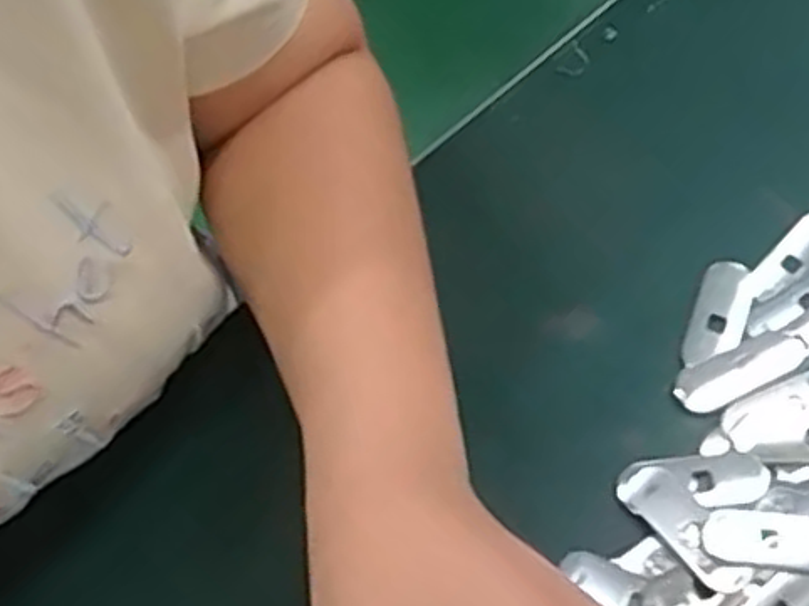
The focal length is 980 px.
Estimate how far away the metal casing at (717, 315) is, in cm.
38.4
